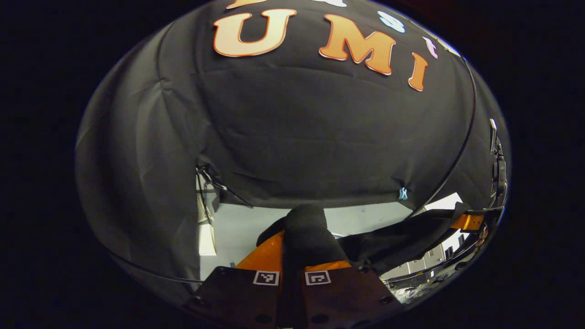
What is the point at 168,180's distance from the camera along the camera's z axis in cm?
45.0

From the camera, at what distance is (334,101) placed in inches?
22.10

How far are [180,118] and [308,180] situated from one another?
77.4cm

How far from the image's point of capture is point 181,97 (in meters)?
0.416

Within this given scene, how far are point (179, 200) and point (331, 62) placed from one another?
0.958m

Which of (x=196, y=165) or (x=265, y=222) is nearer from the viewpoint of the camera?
(x=196, y=165)

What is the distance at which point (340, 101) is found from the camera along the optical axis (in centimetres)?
56.4

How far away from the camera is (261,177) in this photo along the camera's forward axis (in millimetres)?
826

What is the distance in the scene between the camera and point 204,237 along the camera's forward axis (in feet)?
2.172

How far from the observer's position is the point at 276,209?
0.954 m

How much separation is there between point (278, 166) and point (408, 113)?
32.39 inches

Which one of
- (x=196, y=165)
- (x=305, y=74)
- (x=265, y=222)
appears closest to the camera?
(x=305, y=74)

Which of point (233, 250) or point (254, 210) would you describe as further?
point (254, 210)

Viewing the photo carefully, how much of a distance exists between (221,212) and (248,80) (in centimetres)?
88.6

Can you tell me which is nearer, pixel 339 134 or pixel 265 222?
pixel 339 134

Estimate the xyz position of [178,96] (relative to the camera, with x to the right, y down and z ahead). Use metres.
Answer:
(-0.481, -0.333, 0.405)

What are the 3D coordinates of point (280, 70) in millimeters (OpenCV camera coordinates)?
(-46, -423, 452)

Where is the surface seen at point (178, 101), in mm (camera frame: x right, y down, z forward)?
(-482, -311, 420)

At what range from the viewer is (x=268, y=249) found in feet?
0.342

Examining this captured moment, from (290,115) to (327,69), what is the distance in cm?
28.7

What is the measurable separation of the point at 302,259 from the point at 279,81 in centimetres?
60.9

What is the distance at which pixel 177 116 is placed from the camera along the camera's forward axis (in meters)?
0.448

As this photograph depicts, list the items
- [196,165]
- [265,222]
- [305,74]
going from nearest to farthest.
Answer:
[305,74] → [196,165] → [265,222]
